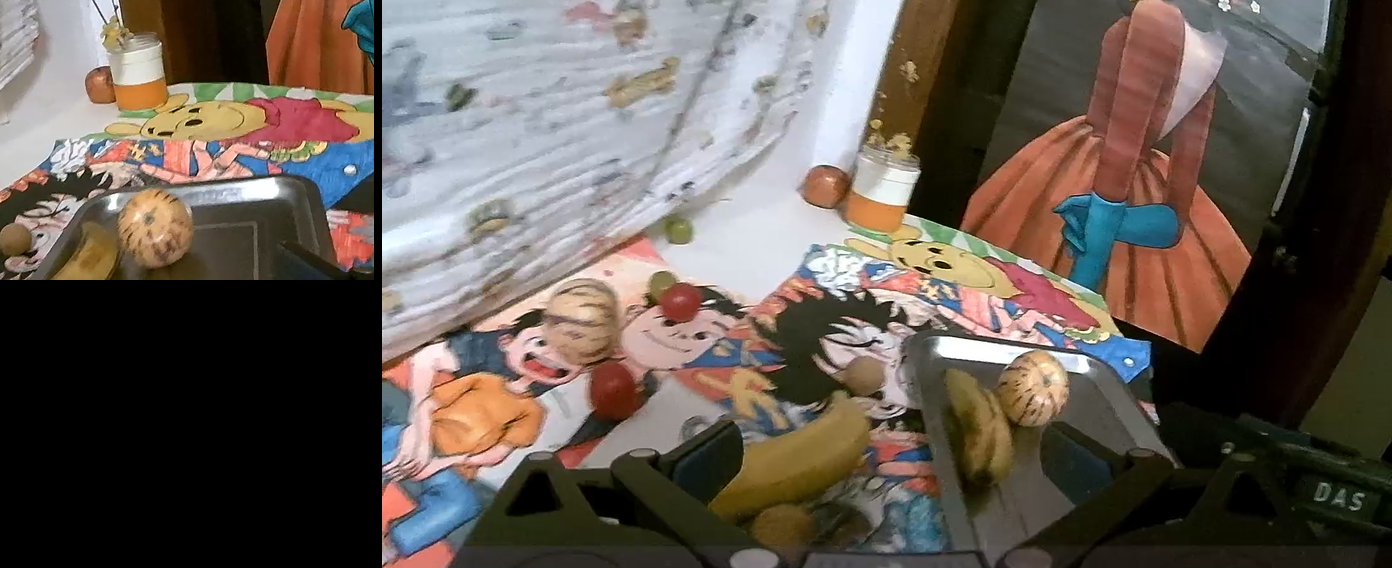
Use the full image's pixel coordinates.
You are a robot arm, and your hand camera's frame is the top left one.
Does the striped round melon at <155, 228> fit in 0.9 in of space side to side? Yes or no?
No
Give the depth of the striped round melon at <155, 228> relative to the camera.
Roughly 27.6 cm from the viewpoint.
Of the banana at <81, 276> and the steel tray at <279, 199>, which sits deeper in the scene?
The steel tray is further.
